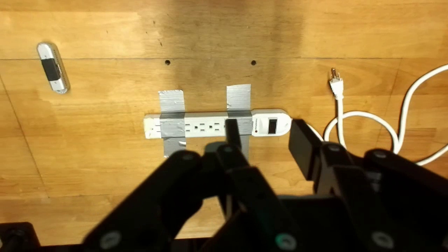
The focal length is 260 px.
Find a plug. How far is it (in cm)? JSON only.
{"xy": [336, 82], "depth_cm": 49.4}
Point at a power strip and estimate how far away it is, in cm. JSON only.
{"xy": [271, 120], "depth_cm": 50.6}
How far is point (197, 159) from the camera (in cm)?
11.6
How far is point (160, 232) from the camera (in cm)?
8.1
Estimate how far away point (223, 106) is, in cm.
52.3
